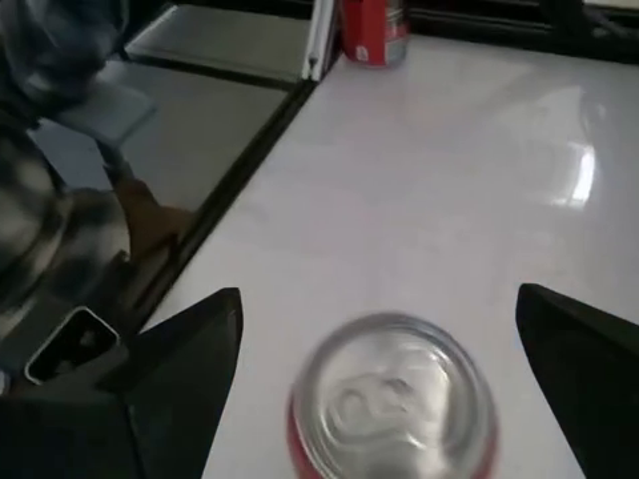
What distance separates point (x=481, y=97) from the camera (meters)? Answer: 0.385
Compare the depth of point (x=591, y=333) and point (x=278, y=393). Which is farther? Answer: point (x=278, y=393)
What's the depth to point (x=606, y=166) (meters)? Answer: 0.318
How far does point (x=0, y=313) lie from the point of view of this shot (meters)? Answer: 0.295
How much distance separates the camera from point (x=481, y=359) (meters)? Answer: 0.244
